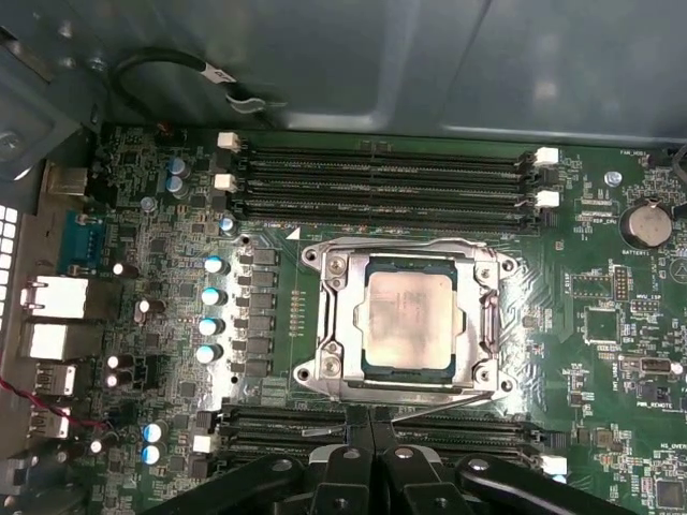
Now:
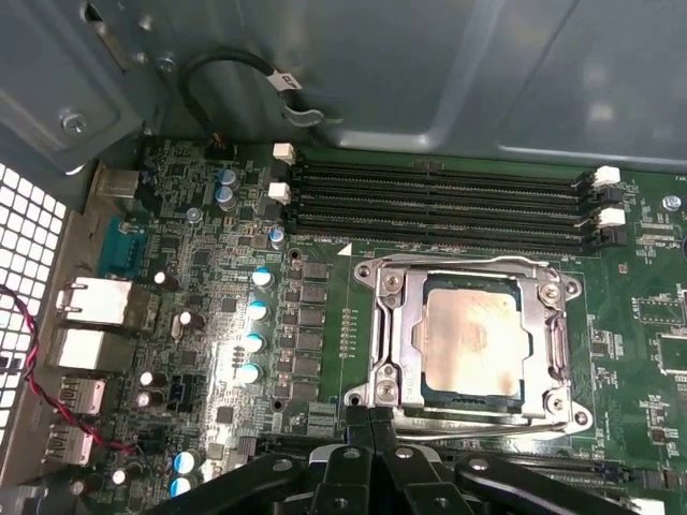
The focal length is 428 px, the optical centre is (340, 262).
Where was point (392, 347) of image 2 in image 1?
[336, 326]
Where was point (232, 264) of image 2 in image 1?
[187, 251]
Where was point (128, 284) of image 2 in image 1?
[85, 281]
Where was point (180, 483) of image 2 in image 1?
[150, 450]
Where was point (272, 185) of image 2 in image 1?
[217, 176]
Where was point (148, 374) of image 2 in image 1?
[114, 358]
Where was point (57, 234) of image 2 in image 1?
[12, 238]
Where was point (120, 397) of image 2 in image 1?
[94, 376]
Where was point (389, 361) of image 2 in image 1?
[333, 339]
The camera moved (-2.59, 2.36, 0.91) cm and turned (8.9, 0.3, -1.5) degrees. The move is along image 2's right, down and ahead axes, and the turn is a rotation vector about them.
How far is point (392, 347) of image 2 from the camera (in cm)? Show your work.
Match in image 1: (336, 326)
Lens distortion: small
With the camera's turn undone = (336, 326) rotated by (-8.9, -0.3, 1.5) degrees = (331, 396)
Shift in x = 331 - 392 = -61 px
Pixels from centre = 331 - 340 = -9 px
Depth = (focal length · move right - pixels from centre · move ahead) / shift = (428 · (-2.59) - (-9) · 0.91) / (-61) = (-1108.52 - (-8.19)) / (-61) = -1100.33 / (-61) = 18.0 cm
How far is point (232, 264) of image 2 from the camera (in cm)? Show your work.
Match in image 1: (187, 251)
Lens distortion: small
With the camera's turn undone = (187, 251) rotated by (-8.9, -0.3, 1.5) degrees = (183, 314)
Shift in y = 314 - 264 = 50 px
Pixels from centre = 314 - 262 = 52 px
Depth = (focal length · move down - pixels from centre · move ahead) / shift = (428 · 2.36 - 52 · 0.91) / 50 = (1010.08 - 47.32) / 50 = 962.76 / 50 = 19.3 cm
